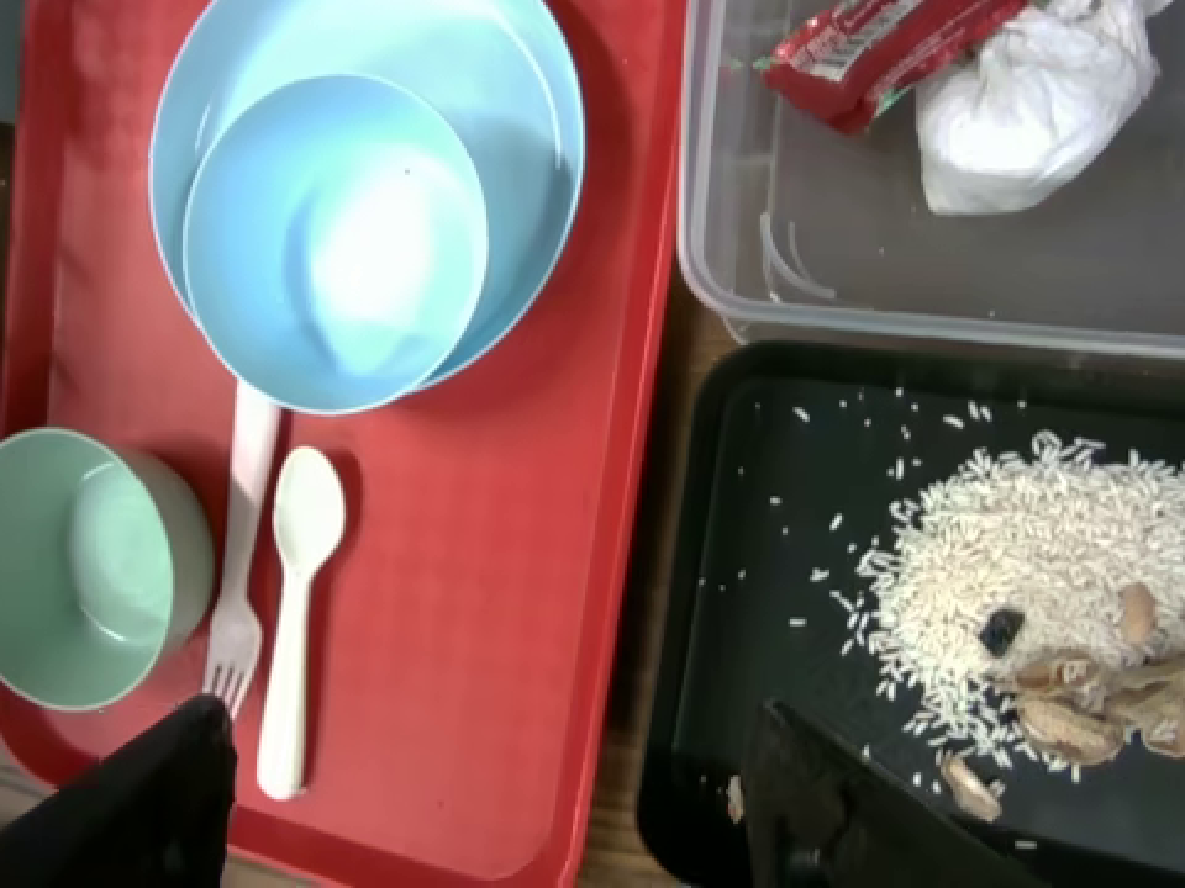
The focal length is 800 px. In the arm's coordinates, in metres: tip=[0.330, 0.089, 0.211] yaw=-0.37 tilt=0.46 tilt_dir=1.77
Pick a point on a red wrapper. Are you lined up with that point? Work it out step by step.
Red wrapper: at (865, 38)
Going straight down, the gripper lands at: (634, 515)
Gap right in the image ≈ 0.071 m
Gap up in the image ≈ 0.155 m
Image right, in the arm's axes = (cos(yaw), sin(yaw)) = (cos(-0.37), sin(-0.37)) = (0.932, -0.362)
Image up, in the arm's axes = (-sin(yaw), cos(yaw)) = (0.362, 0.932)
Move = gap right × image right + gap up × image up = 0.071 × (0.932, -0.362) + 0.155 × (0.362, 0.932) = (0.122, 0.119) m
New position = tip + move = (0.330, 0.089) + (0.122, 0.119) = (0.452, 0.208) m
Distance to move = √(0.122² + 0.119²) = 0.170 m
Lined up (within 0.02 m)? 0.170 ≥ 0.02, so no
